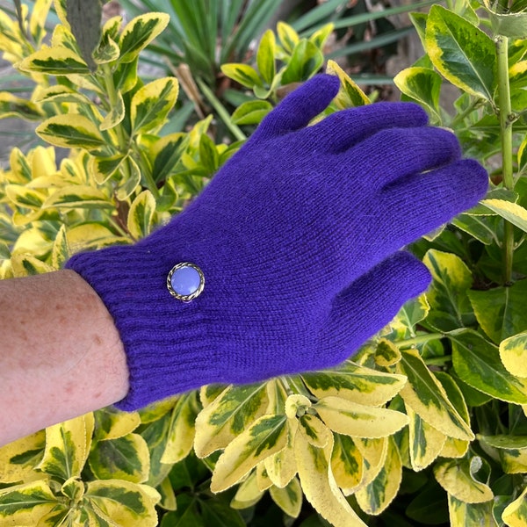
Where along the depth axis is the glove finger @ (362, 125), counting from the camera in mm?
453

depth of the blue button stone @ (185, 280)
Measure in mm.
406

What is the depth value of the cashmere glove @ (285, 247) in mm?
425

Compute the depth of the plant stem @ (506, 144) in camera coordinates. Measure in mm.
423

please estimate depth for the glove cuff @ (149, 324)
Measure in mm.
402

